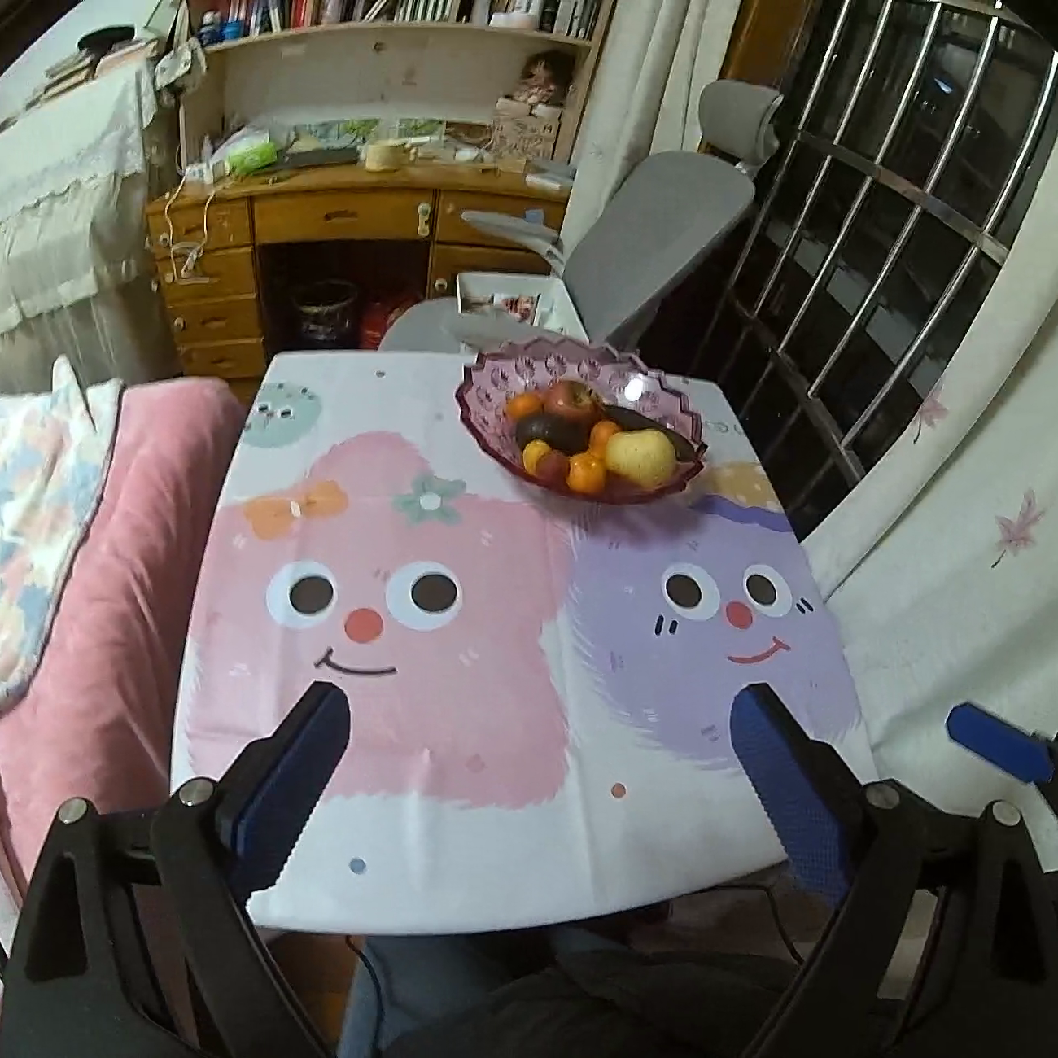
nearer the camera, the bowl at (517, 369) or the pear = The pear.
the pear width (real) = 7cm.
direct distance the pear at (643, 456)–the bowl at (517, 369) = 22cm.
